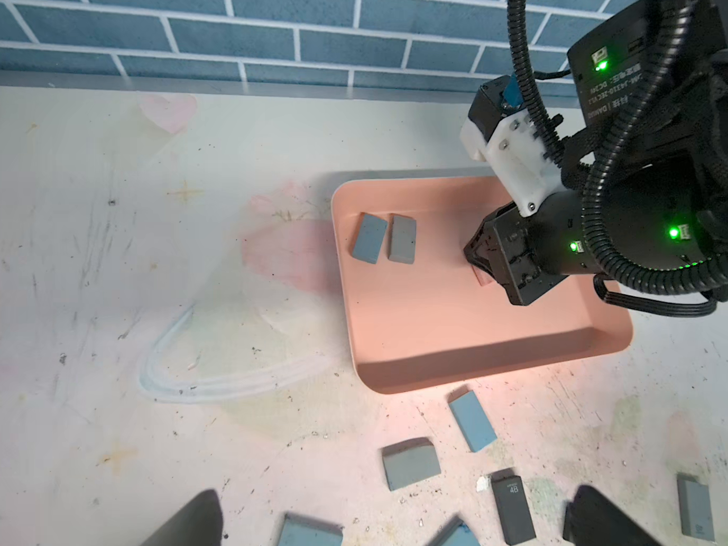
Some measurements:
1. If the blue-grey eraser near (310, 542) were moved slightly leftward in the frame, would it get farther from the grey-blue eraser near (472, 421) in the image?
Yes
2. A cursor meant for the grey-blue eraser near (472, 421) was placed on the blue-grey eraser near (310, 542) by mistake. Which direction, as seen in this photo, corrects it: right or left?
Right
